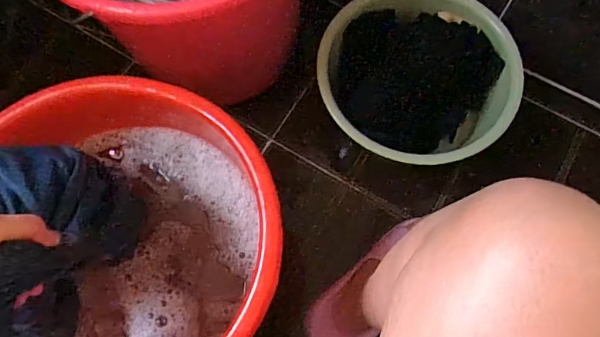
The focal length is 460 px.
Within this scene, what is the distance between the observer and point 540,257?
9.58 inches

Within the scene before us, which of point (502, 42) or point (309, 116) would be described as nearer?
point (502, 42)

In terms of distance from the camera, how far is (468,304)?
0.842ft

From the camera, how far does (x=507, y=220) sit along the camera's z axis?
26.3 centimetres

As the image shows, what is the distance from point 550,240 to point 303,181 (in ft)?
1.789

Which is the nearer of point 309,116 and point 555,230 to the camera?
point 555,230

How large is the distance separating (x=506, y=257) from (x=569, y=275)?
0.106 ft

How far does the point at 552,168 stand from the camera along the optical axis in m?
0.868

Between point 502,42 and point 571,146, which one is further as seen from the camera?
point 571,146

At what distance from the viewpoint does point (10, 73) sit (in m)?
0.820

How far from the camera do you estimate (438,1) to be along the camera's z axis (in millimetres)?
733

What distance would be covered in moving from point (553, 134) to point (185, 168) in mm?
703

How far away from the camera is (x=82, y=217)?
1.357ft

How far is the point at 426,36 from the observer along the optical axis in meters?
0.764

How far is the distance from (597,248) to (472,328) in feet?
0.270

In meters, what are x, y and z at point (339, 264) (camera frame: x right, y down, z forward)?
(0.063, 0.152, 0.736)

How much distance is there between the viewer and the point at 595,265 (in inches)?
9.61

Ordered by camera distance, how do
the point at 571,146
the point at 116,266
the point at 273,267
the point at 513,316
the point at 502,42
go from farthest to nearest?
the point at 571,146, the point at 502,42, the point at 116,266, the point at 273,267, the point at 513,316

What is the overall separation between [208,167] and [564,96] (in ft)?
2.502

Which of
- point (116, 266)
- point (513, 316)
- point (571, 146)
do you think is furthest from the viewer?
point (571, 146)

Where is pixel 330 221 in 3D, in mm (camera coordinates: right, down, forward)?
(50, 86, 751)

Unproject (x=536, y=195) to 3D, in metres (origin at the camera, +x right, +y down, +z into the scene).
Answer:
(0.143, 0.016, 0.272)

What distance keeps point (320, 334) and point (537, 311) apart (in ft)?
1.575
